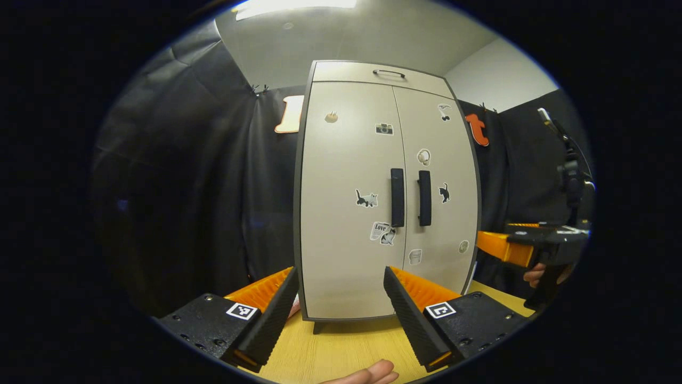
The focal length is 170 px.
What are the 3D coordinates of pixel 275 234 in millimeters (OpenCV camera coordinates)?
(-335, 235, 802)

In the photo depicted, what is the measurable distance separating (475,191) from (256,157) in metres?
0.98

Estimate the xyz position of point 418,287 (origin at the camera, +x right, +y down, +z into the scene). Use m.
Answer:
(0.056, 0.077, 0.097)

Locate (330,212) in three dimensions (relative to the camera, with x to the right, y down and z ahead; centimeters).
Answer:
(-2.4, 4.6, 38.3)

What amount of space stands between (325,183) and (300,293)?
1.086 ft

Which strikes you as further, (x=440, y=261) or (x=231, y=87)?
(x=231, y=87)

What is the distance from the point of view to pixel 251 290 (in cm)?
8.8

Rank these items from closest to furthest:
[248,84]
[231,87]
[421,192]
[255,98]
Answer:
[421,192] → [231,87] → [248,84] → [255,98]

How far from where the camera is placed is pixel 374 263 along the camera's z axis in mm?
377

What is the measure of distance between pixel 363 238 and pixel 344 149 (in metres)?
0.24

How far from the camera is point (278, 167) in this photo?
81.8 centimetres

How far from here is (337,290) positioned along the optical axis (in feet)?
1.22

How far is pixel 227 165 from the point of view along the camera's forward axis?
2.169 feet

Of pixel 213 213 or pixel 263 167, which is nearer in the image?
pixel 213 213

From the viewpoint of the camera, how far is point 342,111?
410 millimetres

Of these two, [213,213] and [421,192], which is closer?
[421,192]

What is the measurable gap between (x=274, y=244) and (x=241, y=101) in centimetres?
90.7

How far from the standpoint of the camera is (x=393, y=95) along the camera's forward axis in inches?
16.67

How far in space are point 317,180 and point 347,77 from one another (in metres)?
0.40

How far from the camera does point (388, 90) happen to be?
1.399ft

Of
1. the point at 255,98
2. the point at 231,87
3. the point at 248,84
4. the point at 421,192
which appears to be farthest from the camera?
the point at 255,98

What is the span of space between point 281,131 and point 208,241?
2.308ft

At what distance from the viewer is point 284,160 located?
819 millimetres
